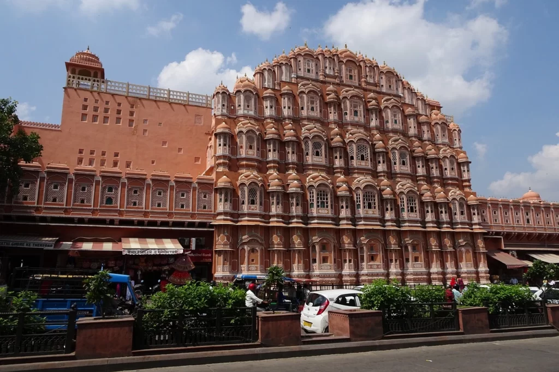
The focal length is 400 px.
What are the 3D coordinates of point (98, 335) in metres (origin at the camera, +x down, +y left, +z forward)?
(3.09, 3.74, 8.25)

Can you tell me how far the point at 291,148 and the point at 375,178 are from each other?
25.7 ft

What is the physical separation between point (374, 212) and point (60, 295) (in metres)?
22.7

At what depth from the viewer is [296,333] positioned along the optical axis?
9.88 meters

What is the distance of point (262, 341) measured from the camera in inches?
377

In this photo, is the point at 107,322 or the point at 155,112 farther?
the point at 155,112

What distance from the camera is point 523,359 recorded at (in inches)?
378

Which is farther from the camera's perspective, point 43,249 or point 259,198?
point 259,198

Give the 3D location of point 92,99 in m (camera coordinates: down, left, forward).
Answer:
(-6.41, 13.86, 29.62)

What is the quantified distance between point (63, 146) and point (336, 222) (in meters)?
20.3

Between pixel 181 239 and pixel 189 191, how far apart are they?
3.16m

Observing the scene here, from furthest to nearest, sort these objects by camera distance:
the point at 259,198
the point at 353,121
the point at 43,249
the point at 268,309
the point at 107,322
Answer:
the point at 353,121 → the point at 259,198 → the point at 43,249 → the point at 268,309 → the point at 107,322

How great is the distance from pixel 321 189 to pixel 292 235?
419 centimetres

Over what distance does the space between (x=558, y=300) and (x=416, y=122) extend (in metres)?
21.9

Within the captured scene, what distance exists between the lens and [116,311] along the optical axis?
1125cm

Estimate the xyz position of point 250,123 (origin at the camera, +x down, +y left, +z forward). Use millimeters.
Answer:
(-4604, 2111, 29438)

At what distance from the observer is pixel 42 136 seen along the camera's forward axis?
27.5m

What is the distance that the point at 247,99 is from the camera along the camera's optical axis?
3072 centimetres

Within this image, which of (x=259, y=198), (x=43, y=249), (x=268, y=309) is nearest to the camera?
(x=268, y=309)

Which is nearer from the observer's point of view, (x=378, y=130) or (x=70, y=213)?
(x=70, y=213)

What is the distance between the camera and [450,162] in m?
36.3

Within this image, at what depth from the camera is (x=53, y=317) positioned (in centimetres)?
1283

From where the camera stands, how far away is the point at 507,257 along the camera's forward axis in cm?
3528
